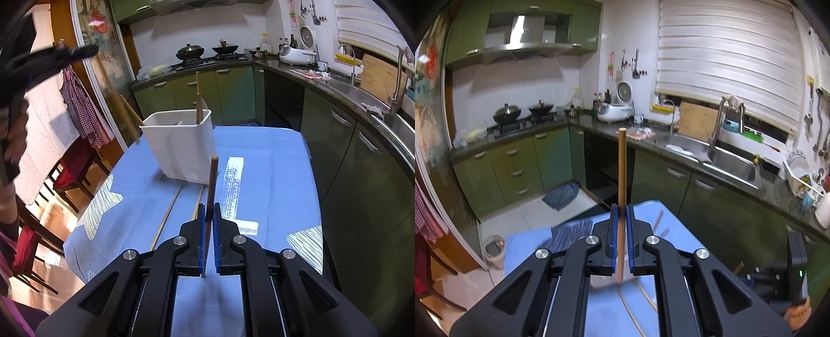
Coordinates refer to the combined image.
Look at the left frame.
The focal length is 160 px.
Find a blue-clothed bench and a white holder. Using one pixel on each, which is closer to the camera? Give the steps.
Blue-clothed bench: pixel (272, 168), depth ~ 36.5 cm
White holder: pixel (181, 150), depth ~ 30.6 cm
Compare the depths: 30.6 < 36.5
Closer: white holder
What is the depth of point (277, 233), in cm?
25.4
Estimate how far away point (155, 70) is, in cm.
148.9
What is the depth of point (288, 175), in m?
0.340
